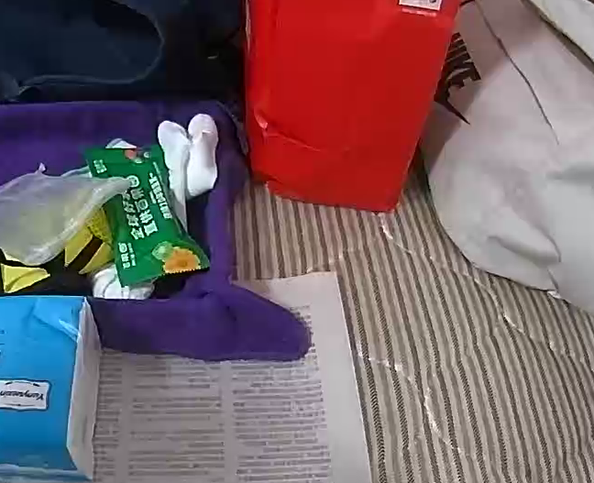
Input: Tell me the distance from the viewpoint to the bed seen at (472, 329). Tell me briefly.
Output: Estimated at 14.5 in.
Input: Guess how far pixel (40, 206) is from the lens. Tell me briefly.
Output: The camera is 12.6 in from pixel (40, 206).
Input: What's the as-the-crow-flies distance from the bed seen at (472, 329) to pixel (379, 178)? Tell me briefly.
Output: It comes to 4.9 in.
Input: Estimate depth: pixel (68, 122). Tell me briefly.
Output: Depth: 16.8 in.
Input: Of the two, pixel (487, 16) and pixel (454, 325), which one is farther back? Tell me briefly.
Output: Pixel (487, 16) sits farther back.
Input: If you stretched a string from pixel (487, 16) straight to pixel (591, 384), how long would it be? Tell me briefly.
Output: About 11.9 in, straight-line.
